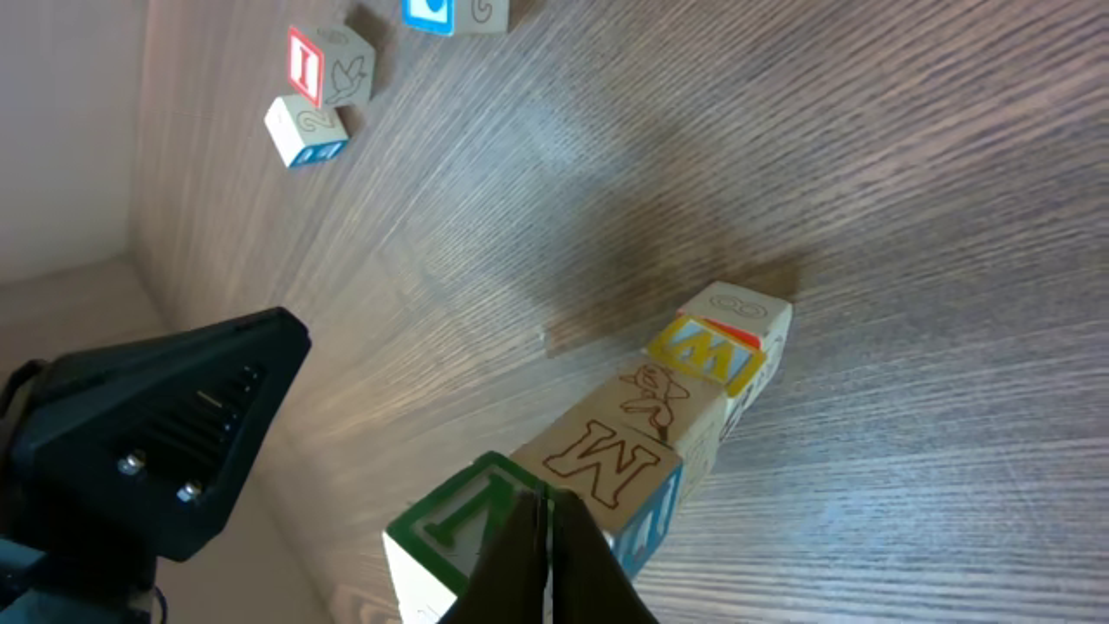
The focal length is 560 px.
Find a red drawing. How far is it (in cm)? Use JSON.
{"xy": [652, 380], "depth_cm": 15.5}
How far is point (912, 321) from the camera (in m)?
0.171
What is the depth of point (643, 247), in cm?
22.4
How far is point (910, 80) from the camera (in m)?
0.149
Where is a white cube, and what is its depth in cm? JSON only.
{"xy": [305, 127], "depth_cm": 31.1}
